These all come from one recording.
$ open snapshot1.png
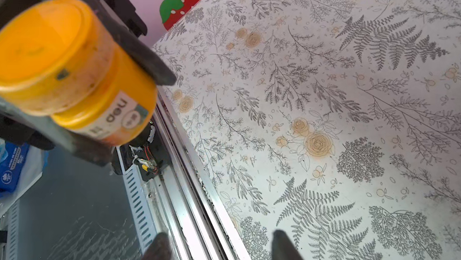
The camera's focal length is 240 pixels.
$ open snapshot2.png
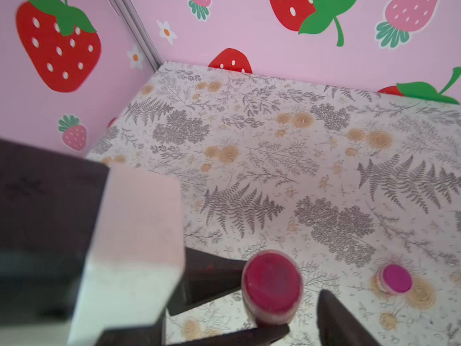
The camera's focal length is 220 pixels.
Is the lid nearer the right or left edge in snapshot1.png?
Left
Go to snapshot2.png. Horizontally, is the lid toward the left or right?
Right
